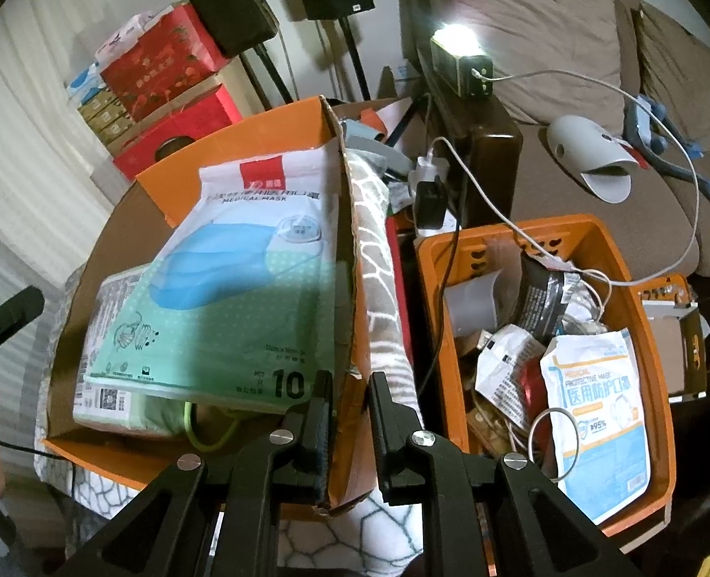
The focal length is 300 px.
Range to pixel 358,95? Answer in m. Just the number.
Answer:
0.960
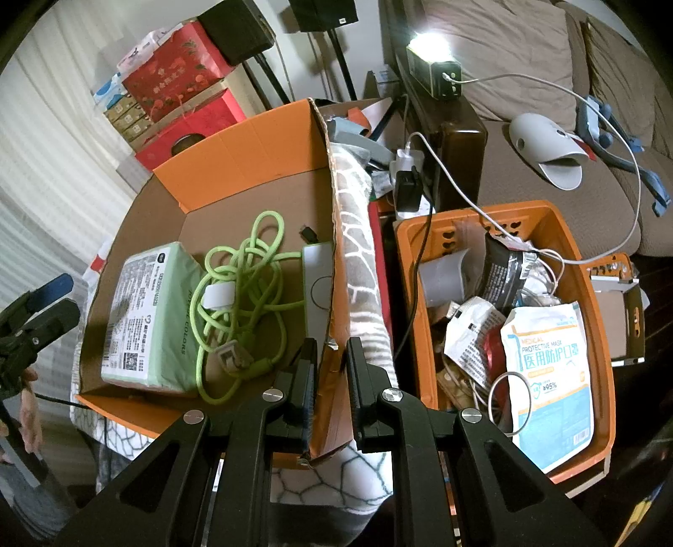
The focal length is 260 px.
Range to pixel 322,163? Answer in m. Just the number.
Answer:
0.295
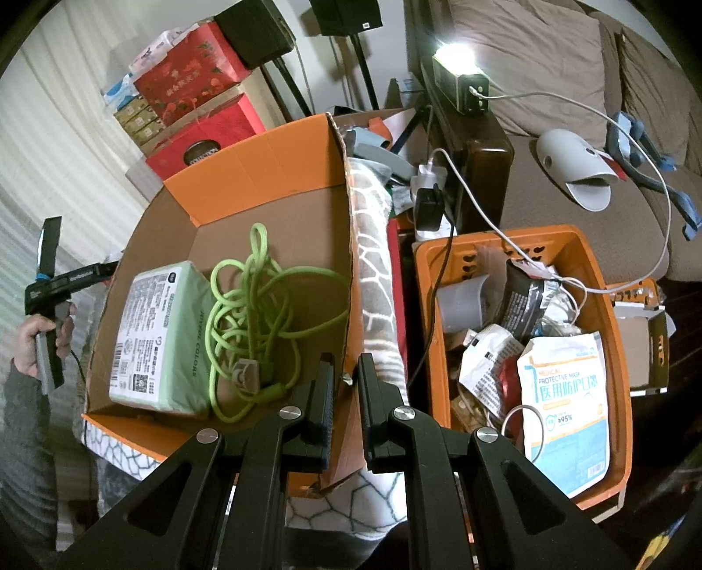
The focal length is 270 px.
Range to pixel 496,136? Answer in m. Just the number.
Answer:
0.317
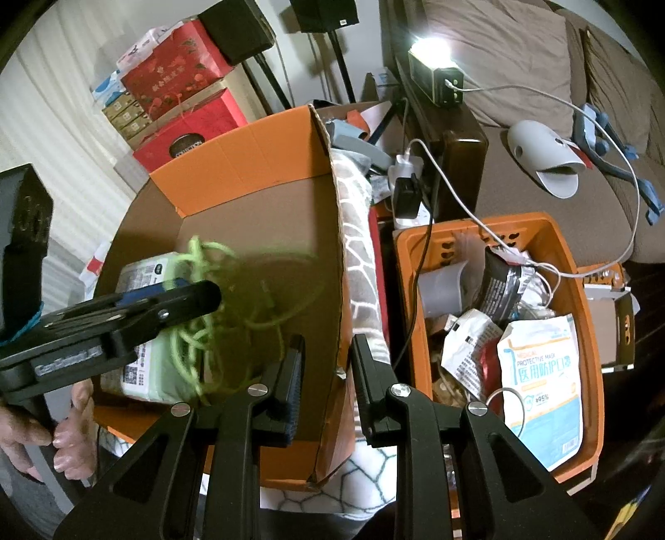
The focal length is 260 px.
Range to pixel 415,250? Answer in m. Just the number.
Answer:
0.305
